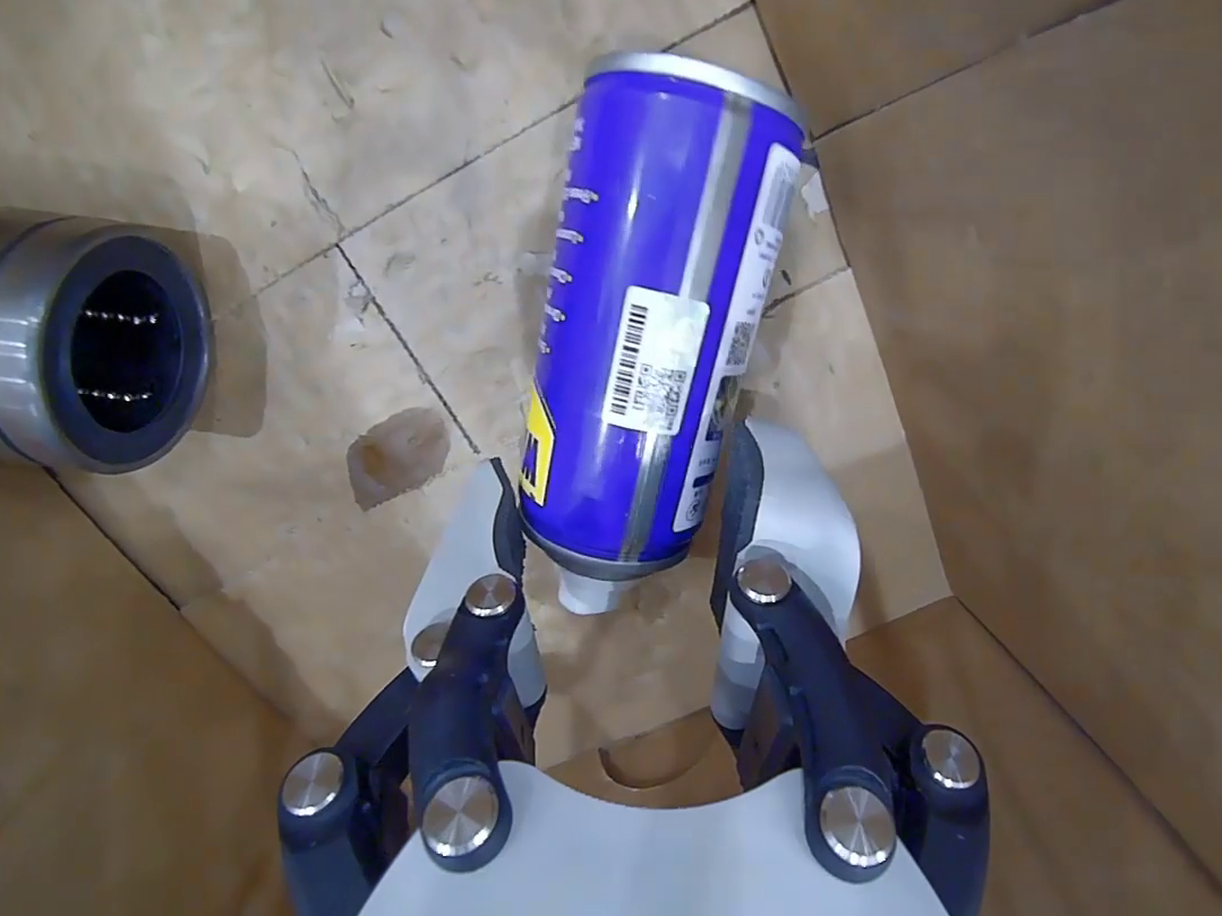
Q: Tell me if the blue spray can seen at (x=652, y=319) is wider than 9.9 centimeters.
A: No.
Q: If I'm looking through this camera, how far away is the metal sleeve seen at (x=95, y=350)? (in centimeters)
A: 11.6 centimeters.
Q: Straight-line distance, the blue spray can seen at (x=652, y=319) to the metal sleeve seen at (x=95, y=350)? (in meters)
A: 0.122 meters.
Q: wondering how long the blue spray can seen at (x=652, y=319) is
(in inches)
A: 4.2 inches.
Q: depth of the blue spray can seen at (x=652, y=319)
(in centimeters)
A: 9.6 centimeters.
